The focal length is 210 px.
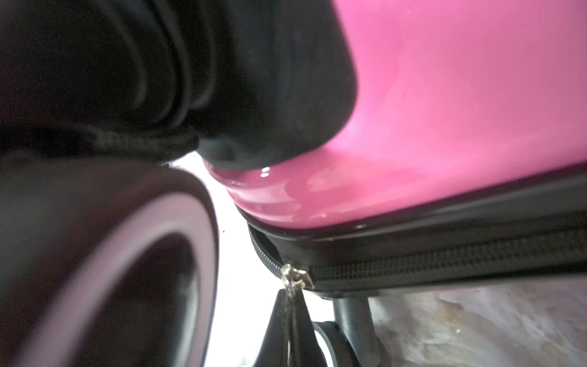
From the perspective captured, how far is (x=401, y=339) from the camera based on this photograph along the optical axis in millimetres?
153

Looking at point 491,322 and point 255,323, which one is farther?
point 255,323

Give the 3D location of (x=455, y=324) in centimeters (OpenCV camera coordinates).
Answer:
(11.4, 9.1, 14.1)

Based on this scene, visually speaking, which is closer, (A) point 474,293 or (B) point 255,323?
(A) point 474,293

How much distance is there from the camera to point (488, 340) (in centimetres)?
13.0

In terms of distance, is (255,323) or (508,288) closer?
(508,288)

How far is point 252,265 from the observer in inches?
10.35

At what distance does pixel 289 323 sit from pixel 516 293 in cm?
15.8

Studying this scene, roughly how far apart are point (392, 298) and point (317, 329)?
0.240ft

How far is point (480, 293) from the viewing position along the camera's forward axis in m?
0.141

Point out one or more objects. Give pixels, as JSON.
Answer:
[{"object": "zipper band", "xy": [444, 260]}]

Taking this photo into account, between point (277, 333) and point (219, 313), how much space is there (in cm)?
23.5

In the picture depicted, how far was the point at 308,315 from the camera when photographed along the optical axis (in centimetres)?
7.7

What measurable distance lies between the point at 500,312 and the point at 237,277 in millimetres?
246

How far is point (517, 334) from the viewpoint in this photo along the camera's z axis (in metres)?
0.125

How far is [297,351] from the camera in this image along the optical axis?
2.41 inches

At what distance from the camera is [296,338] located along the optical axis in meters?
0.066

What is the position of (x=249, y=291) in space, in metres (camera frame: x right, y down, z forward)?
(-0.048, 0.122, 0.248)
